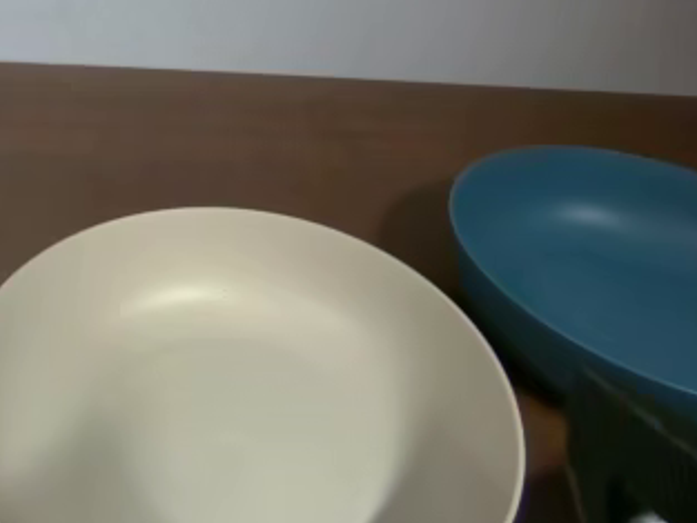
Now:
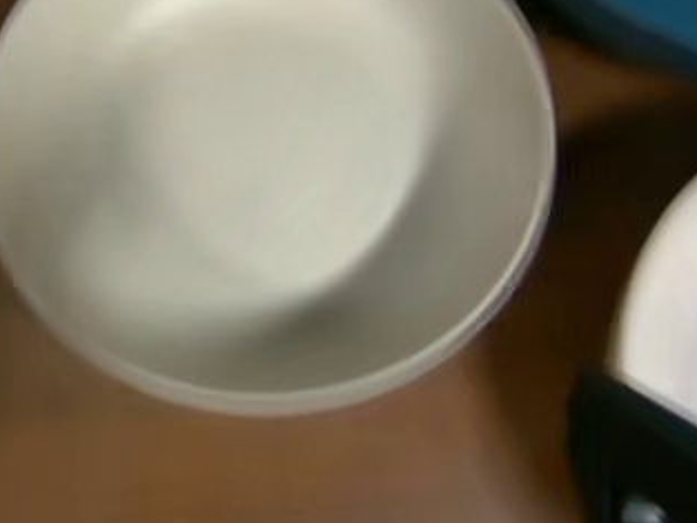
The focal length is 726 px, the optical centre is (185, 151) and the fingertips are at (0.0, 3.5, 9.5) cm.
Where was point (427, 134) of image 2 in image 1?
[401, 450]
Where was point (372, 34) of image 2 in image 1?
[348, 355]
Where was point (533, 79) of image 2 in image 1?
[506, 395]
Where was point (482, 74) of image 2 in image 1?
[455, 389]
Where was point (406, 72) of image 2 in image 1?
[380, 391]
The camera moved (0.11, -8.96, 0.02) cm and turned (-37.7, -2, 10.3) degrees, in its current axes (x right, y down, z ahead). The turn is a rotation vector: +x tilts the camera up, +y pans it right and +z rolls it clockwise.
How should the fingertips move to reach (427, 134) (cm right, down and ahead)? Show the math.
In image 1: (401, 450)
Lens distortion: small
With the camera's turn undone = (401, 450) rotated by (37.7, 2, -10.3) degrees = (429, -91)
Disparity in y = -91 − 134 = -225 px
Pixels from centre = -91 − 151 = -242 px
Depth = (focal length × move down − pixels from centre × move ahead) ÷ disparity = (726 × (-8.96) − (-242) × 0.02) ÷ (-225) = (-6504.96 − (-4.84)) ÷ (-225) = -6500.12 ÷ (-225) = 28.9 cm
Right of the camera = (x − centre x) × depth ÷ focal length = (427 − 185) × 28.9 ÷ 726 = 9.6 cm
Down from the camera = (y − centre y) × depth ÷ focal length = (134 − 151) × 28.9 ÷ 726 = -0.7 cm
From the fingertips = (right, down, depth) − fingertips = (9.6, -0.7, 28.9) − (0.0, 3.5, 9.5) = (9.6, -4.2, 19.4) cm
Between the fingers? no
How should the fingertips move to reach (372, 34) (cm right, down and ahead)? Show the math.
In image 1: (348, 355)
Lens distortion: small
With the camera's turn undone = (348, 355) rotated by (37.7, 2, -10.3) degrees = (375, -179)
Disparity in y = -179 − 34 = -213 px
Pixels from centre = -179 − 151 = -330 px
Depth = (focal length × move down − pixels from centre × move ahead) ÷ disparity = (726 × (-8.96) − (-330) × 0.02) ÷ (-213) = (-6504.96 − (-6.6)) ÷ (-213) = -6498.36 ÷ (-213) = 30.5 cm
Right of the camera = (x − centre x) × depth ÷ focal length = (372 − 185) × 30.5 ÷ 726 = 7.9 cm
Down from the camera = (y − centre y) × depth ÷ focal length = (34 − 151) × 30.5 ÷ 726 = -4.9 cm
From the fingertips = (right, down, depth) − fingertips = (7.9, -4.9, 30.5) − (0.0, 3.5, 9.5) = (7.9, -8.4, 21.0) cm
Between the fingers? no
